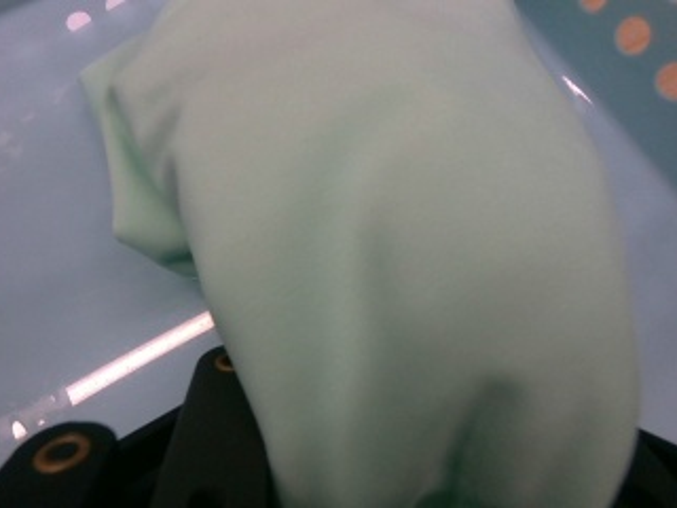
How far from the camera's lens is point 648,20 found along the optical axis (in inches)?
4.33

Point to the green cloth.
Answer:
(400, 231)

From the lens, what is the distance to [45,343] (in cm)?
10.9

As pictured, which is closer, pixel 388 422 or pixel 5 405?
pixel 388 422

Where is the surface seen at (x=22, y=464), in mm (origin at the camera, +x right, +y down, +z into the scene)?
(-42, 28, 59)

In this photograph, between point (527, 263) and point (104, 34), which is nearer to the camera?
point (527, 263)

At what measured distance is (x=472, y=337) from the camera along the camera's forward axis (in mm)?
61

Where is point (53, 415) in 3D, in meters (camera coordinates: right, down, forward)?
(-0.067, 0.038, 0.104)

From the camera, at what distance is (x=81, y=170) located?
4.82 inches

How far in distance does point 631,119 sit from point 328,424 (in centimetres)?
11.7

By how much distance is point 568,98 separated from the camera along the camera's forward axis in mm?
131

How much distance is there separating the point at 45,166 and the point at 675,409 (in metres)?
0.172

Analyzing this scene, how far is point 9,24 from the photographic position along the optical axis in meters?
0.135

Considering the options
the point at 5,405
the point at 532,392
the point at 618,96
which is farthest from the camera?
the point at 618,96

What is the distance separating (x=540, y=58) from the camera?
134 millimetres

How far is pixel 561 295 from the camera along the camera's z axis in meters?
0.062

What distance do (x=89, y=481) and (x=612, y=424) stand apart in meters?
0.068

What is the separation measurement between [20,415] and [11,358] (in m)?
0.014
